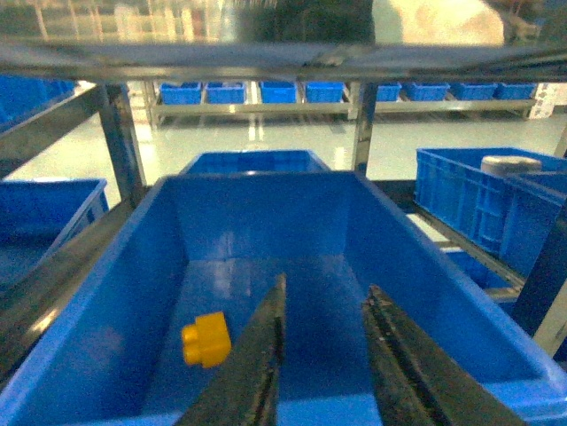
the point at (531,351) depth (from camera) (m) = 0.25
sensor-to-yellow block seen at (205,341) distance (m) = 0.44
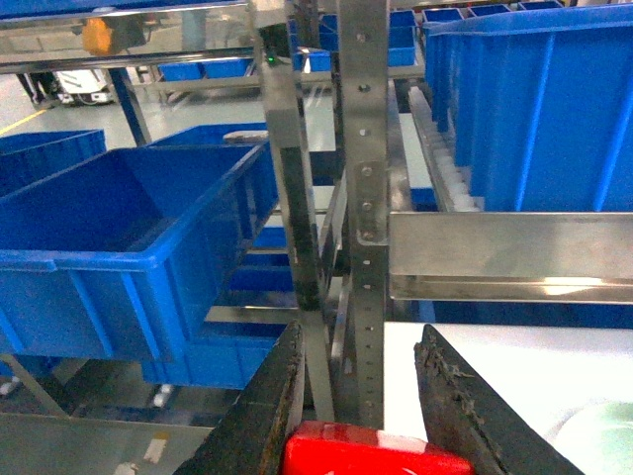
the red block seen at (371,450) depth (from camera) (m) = 0.07
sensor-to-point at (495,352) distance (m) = 0.45
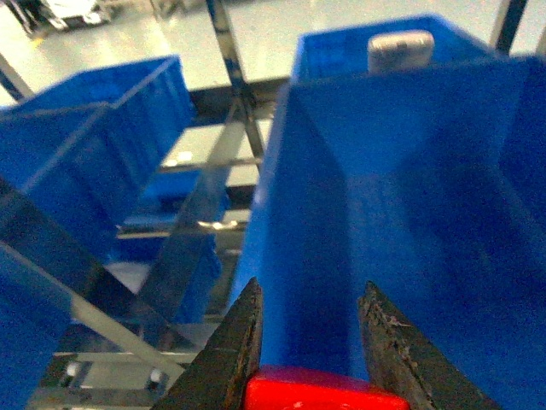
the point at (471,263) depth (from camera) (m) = 0.42
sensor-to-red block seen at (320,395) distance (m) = 0.07
